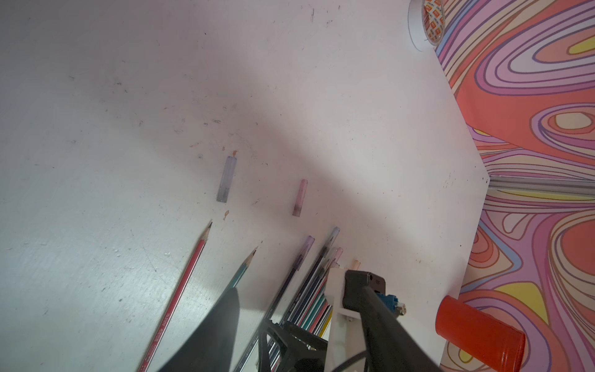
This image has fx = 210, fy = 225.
Operator: With 10cm more along my pointing direction, would I still be short of the red pencil near column 187, row 274?
A) Yes
B) No
Robot: B
Operator: The red pencil near column 187, row 274 right of the gripper?
A) Yes
B) No
Robot: B
